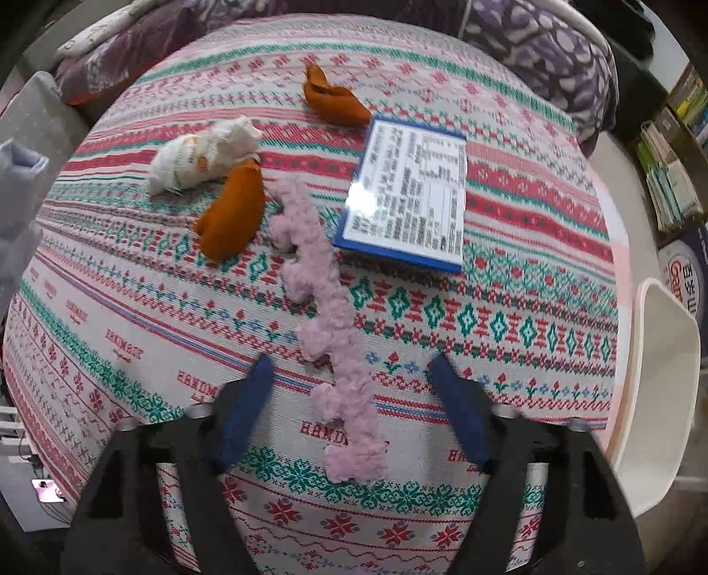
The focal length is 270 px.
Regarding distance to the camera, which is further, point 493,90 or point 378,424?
point 493,90

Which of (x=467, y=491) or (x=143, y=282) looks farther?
(x=143, y=282)

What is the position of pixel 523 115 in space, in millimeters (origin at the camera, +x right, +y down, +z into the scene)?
(150, -154, 170)

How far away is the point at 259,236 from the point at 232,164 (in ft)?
0.171

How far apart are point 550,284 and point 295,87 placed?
23.2 centimetres

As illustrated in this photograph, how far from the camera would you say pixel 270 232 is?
13.0 centimetres

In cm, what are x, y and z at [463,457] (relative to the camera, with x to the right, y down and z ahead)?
(5.3, 8.1, 10.6)

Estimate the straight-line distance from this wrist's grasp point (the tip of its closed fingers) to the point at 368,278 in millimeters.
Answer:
42

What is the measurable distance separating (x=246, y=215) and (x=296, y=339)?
67 millimetres

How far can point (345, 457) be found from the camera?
0.106 meters

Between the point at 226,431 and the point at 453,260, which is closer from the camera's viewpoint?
the point at 226,431

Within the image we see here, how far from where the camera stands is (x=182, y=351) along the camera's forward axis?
12.0 centimetres

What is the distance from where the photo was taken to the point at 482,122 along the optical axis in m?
0.160

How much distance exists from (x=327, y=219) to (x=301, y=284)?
0.039 meters

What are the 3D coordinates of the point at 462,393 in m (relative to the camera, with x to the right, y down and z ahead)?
(0.039, 0.037, 0.087)

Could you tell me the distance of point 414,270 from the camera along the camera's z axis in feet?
0.432

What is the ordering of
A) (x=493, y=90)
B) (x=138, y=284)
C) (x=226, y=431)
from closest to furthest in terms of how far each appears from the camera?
1. (x=226, y=431)
2. (x=138, y=284)
3. (x=493, y=90)

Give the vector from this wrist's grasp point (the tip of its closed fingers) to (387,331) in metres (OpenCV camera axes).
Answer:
(0.014, -0.017, -0.006)

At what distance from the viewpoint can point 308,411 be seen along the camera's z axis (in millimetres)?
113

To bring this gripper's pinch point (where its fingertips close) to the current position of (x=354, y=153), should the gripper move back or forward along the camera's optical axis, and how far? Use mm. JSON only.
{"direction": "forward", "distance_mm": 22}

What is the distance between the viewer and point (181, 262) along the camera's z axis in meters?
0.133

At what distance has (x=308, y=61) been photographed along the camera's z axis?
0.579 feet

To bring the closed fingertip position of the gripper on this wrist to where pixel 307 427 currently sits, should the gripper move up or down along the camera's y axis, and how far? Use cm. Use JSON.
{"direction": "down", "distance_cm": 2.6}

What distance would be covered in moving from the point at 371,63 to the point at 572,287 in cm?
22.9

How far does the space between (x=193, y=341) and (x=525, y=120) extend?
0.293 metres

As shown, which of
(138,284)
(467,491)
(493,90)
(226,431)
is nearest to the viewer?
(226,431)

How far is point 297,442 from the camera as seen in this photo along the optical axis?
0.355 ft
